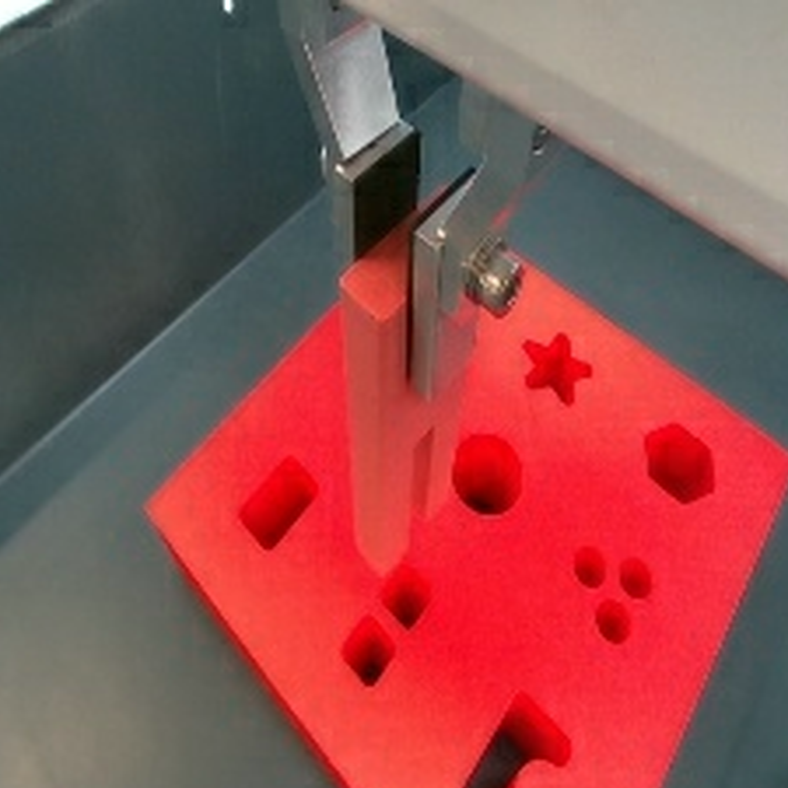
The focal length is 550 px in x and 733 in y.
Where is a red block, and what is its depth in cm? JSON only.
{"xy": [509, 709], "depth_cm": 23.8}
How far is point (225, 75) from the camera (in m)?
0.35
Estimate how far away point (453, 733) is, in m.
0.22
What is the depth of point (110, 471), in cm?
32.9
